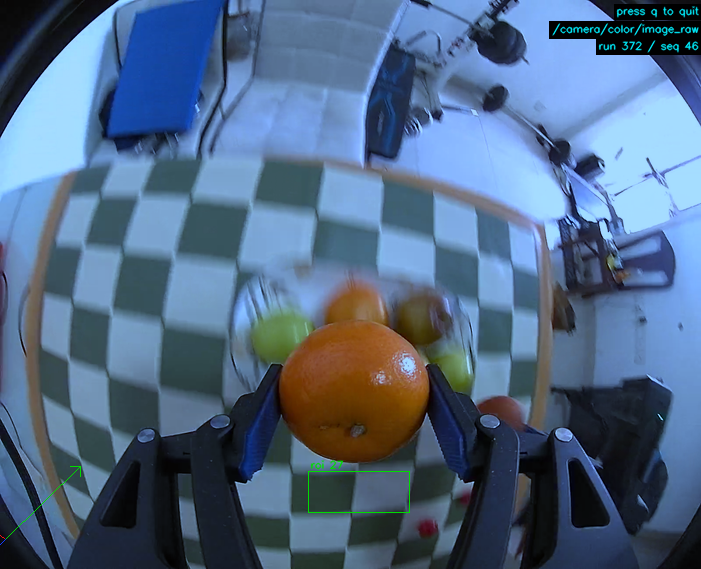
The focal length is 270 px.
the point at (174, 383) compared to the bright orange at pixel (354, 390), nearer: bright orange at pixel (354, 390)
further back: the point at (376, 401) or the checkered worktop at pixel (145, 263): checkered worktop at pixel (145, 263)
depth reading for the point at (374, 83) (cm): 107.0
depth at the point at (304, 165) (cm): 31.3
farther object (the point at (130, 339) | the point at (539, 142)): point at (539, 142)
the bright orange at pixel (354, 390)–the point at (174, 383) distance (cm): 26.2
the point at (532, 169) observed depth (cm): 163.8
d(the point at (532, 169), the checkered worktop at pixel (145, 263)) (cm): 241.9
